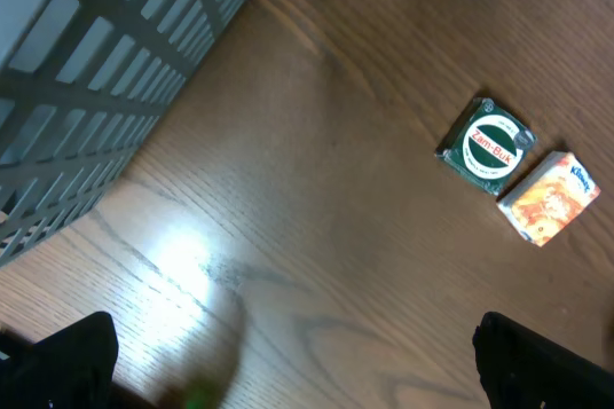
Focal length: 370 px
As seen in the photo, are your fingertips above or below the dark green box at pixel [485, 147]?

Below.

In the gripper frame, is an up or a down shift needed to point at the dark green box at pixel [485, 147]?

Down.

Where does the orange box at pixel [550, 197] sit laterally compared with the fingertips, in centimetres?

Right: 23.1 cm.

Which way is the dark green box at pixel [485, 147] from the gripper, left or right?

Right.

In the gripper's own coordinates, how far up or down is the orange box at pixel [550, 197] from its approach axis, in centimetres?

Down: 6.8 cm.

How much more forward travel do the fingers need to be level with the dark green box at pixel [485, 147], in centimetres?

Roughly 24.6 cm.

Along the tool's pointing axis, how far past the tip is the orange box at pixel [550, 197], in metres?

Roughly 0.229 m.

